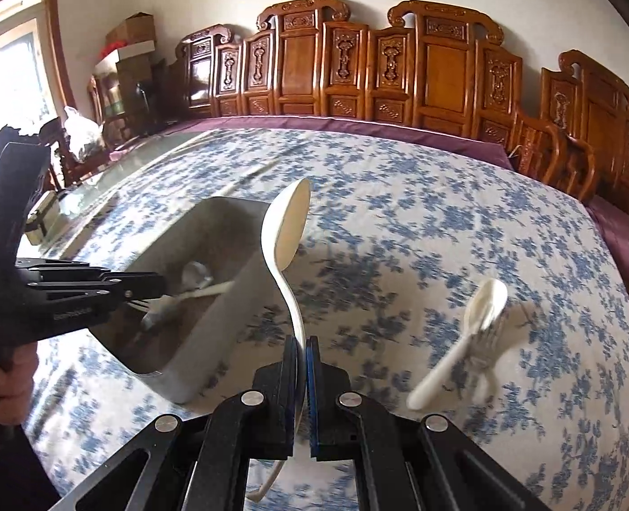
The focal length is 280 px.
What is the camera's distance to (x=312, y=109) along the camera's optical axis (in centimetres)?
125.2

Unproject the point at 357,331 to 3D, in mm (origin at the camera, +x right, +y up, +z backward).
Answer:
(38, -65, -229)

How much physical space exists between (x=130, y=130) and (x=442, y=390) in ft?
6.56

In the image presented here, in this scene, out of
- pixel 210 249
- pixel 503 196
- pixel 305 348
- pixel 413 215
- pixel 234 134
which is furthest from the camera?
pixel 234 134

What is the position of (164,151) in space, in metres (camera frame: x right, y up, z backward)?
(-0.431, 0.315, -0.684)

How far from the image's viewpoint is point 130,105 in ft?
4.52

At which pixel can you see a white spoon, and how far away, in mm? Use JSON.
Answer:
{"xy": [467, 334], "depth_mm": 214}

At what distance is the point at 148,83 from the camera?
1.31m

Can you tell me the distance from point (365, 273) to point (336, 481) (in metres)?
0.20

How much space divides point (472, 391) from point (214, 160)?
1.988ft

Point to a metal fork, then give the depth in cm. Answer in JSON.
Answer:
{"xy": [492, 338], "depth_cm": 20.7}

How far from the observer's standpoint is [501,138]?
0.92 m

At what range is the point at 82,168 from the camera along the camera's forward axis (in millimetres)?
1239

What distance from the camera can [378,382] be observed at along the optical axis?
0.19 meters

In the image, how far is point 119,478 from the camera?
3.6 centimetres

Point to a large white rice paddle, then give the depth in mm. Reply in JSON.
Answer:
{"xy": [286, 232], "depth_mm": 144}

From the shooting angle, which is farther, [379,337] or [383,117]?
[383,117]

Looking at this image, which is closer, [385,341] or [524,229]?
[385,341]

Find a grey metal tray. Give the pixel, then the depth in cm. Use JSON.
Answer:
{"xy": [230, 297], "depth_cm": 20.3}

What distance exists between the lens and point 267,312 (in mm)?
248

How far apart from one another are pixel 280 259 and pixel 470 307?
7.76 inches
